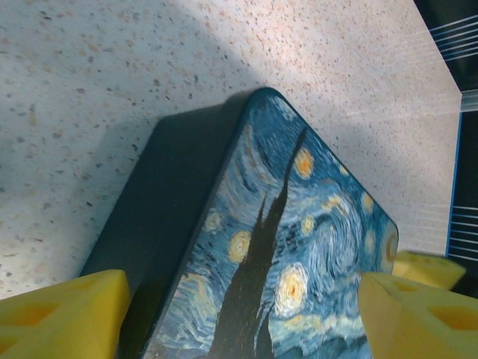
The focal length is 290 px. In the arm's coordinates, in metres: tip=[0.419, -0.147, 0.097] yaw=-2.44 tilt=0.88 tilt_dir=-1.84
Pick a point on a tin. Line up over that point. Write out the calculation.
Tin: at (299, 247)
Going straight down, the gripper lands at: (227, 279)
Offset right in the image ≈ 0.039 m
Offset up in the image ≈ 0.003 m
Image right, in the arm's axes = (cos(yaw), sin(yaw)) = (cos(-2.44), sin(-2.44)) = (-0.764, -0.645)
Image up, in the arm's axes = (-sin(yaw), cos(yaw)) = (0.645, -0.764)
Move = offset right × image right + offset up × image up = 0.039 × (-0.764, -0.645) + 0.003 × (0.645, -0.764) = (-0.028, -0.027) m
New position = tip + move = (0.419, -0.147) + (-0.028, -0.027) = (0.391, -0.174) m
Length of the move = √((-0.028)² + (-0.027)²) = 0.039 m
Lined up already (within 0.02 m)? 0.039 ≥ 0.02, so no
